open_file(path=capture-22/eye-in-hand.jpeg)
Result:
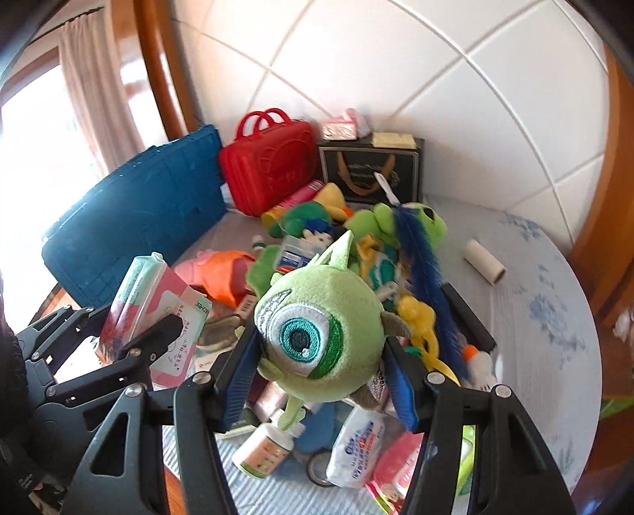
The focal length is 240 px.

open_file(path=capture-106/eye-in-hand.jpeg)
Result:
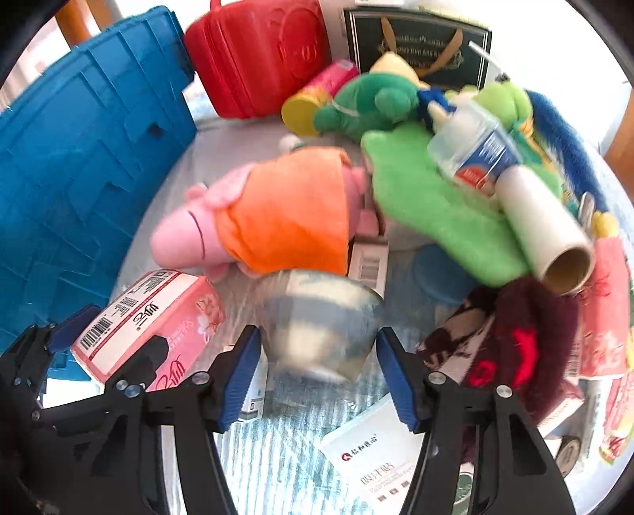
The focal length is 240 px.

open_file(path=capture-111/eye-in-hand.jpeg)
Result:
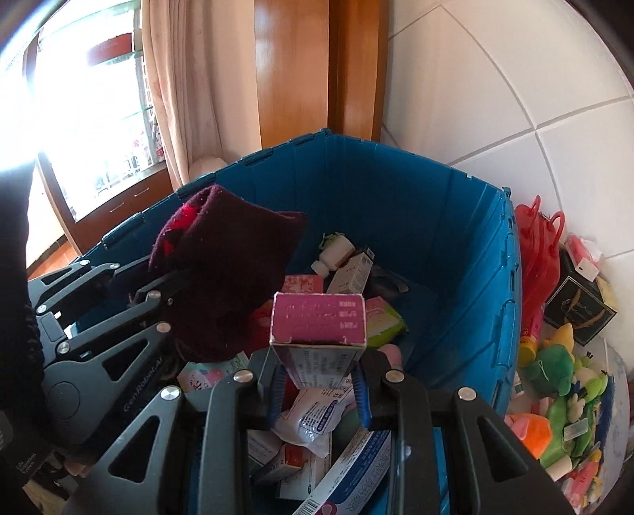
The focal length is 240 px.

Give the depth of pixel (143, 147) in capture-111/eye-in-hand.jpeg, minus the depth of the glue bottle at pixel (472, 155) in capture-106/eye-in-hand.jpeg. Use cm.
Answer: 94.0
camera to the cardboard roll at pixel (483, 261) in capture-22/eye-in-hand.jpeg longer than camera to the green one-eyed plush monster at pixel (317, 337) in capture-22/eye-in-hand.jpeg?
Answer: Yes
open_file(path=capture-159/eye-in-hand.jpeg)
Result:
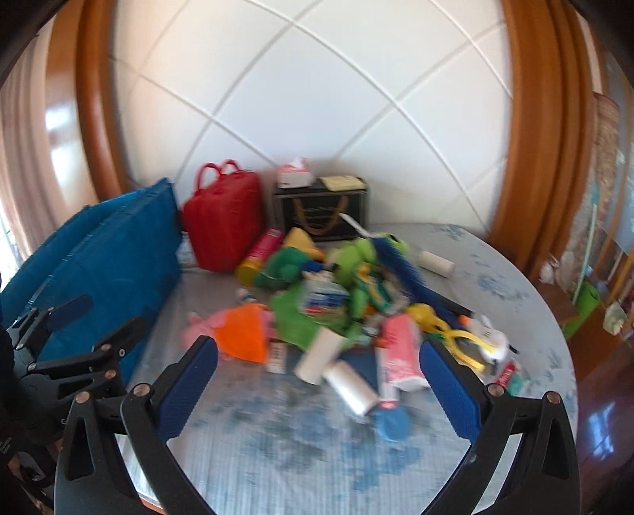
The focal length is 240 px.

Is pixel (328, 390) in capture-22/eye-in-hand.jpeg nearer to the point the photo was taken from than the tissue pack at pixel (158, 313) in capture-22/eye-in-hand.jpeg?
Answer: Yes
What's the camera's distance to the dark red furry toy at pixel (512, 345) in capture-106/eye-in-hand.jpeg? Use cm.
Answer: 8.8
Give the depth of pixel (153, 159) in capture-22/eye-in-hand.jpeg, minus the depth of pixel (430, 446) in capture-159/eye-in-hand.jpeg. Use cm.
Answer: 15.8
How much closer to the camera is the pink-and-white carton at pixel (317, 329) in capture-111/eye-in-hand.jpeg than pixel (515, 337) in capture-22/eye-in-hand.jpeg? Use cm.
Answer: 23.3
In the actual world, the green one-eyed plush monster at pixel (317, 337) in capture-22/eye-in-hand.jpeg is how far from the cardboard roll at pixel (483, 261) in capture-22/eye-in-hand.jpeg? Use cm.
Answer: 45.3
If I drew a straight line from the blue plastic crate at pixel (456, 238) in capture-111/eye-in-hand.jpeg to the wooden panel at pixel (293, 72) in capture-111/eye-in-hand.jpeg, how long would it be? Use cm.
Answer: 62.7
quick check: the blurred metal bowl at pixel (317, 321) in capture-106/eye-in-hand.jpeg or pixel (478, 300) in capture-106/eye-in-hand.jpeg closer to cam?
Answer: blurred metal bowl at pixel (317, 321) in capture-106/eye-in-hand.jpeg
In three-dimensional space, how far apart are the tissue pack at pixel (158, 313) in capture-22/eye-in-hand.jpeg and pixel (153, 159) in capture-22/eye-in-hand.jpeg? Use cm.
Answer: 50.1
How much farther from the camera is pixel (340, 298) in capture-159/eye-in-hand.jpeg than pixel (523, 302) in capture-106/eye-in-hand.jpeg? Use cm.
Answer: 35.5
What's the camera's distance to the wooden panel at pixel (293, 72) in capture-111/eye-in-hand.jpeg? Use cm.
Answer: 53.2
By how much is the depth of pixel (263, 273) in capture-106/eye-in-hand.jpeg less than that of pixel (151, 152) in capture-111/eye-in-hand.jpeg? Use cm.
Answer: 92.6
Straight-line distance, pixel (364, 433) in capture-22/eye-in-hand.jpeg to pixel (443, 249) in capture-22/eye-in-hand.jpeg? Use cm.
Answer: 41.4
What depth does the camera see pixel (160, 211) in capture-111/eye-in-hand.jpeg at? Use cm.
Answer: 24.8
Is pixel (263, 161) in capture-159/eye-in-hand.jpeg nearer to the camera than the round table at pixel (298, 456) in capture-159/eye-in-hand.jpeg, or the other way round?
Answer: round table at pixel (298, 456) in capture-159/eye-in-hand.jpeg
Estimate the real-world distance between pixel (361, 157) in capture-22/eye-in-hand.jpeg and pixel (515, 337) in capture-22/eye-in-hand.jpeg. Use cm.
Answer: 52.8
